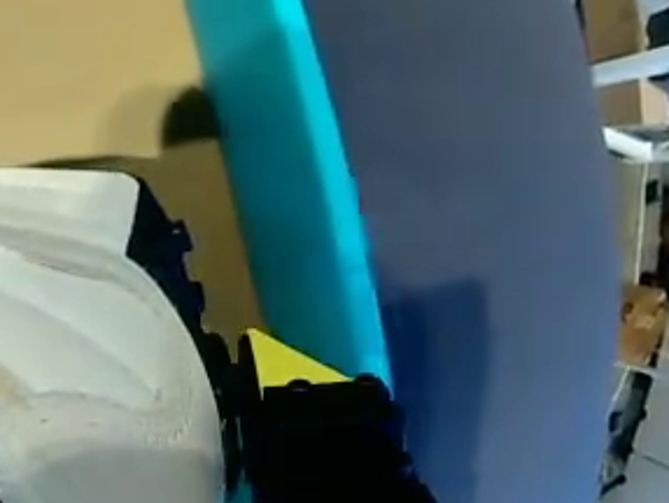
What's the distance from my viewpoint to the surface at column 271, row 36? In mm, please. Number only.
134
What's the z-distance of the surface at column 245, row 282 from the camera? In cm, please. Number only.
27.0
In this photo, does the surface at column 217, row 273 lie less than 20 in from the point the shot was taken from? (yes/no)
yes
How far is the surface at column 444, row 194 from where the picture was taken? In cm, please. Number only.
31.6
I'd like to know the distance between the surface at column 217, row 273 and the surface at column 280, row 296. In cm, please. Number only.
5.4
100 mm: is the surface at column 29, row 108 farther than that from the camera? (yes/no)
yes
